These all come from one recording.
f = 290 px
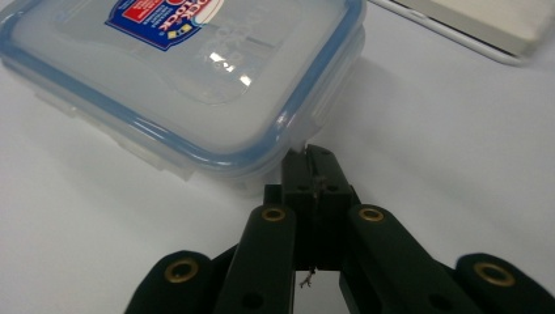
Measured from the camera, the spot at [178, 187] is 12.9 centimeters away.
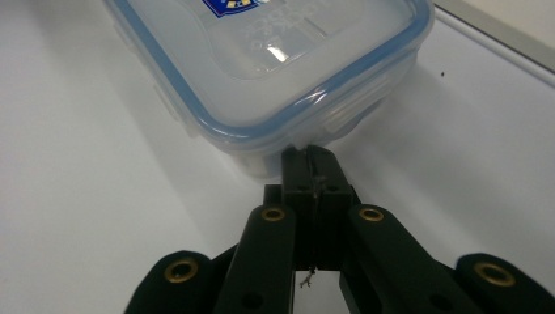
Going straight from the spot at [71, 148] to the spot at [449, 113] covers 18.7 centimeters.
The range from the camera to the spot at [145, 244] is 12.0 centimeters.
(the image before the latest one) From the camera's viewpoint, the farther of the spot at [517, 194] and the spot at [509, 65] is the spot at [509, 65].
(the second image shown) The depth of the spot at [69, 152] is 14.3 centimeters.
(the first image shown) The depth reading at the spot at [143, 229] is 12.2 centimeters.
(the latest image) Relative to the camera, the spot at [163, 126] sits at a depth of 14.5 centimeters.
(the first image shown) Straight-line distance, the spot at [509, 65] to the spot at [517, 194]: 7.2 centimeters.
